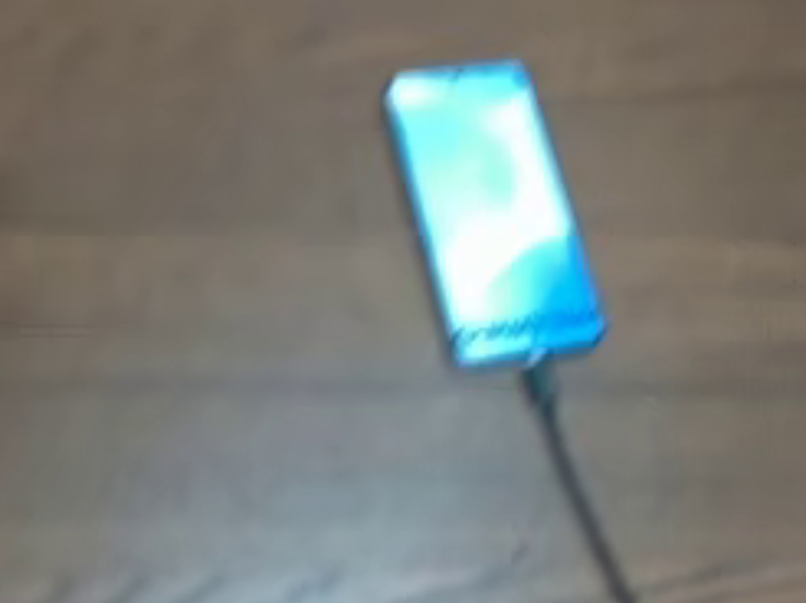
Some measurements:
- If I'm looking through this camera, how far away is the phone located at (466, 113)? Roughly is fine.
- 54 centimetres.
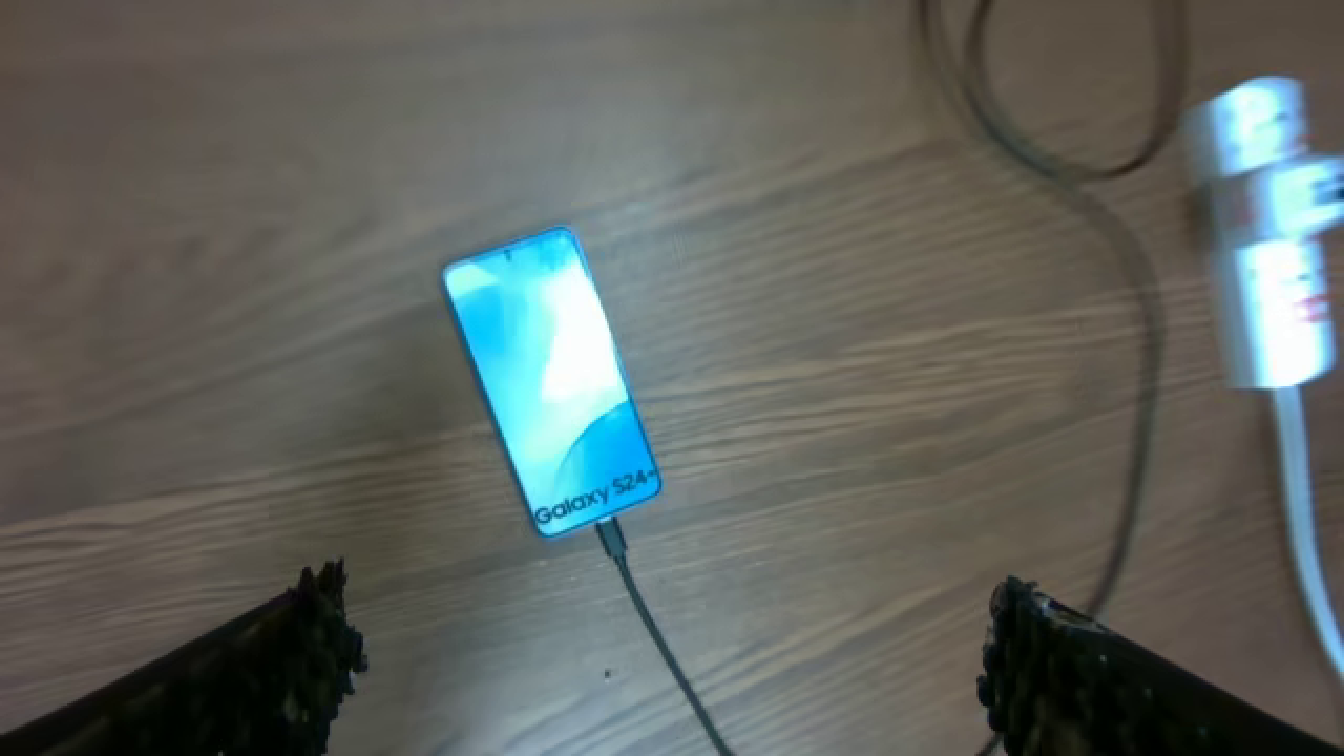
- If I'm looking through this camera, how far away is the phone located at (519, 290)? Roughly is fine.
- 37 centimetres.
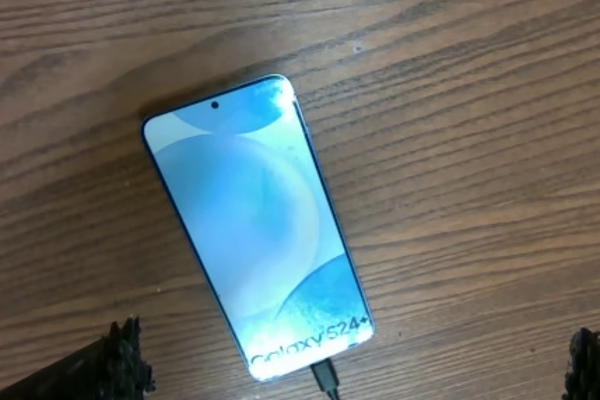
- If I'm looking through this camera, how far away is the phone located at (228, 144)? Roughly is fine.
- 22 centimetres.
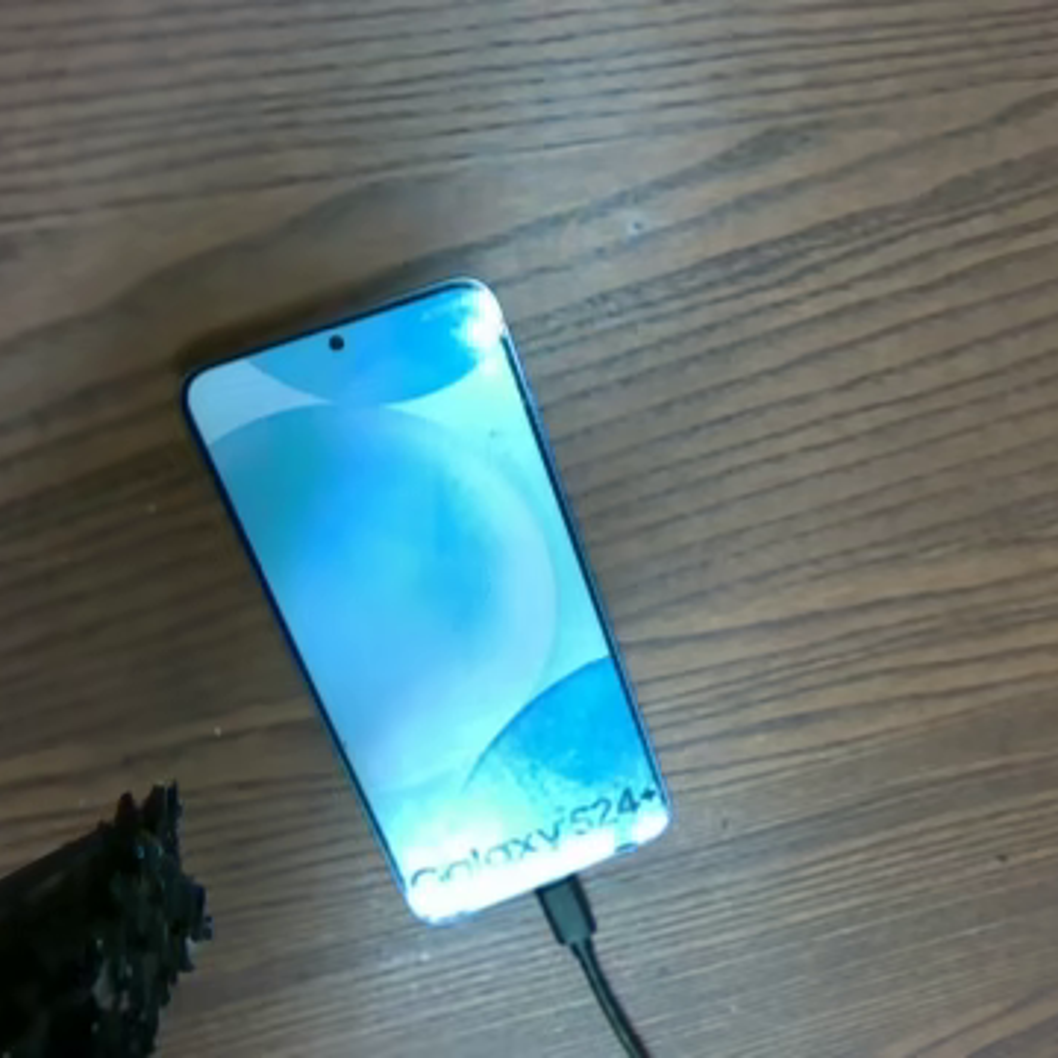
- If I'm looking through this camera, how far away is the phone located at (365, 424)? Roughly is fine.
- 22 centimetres.
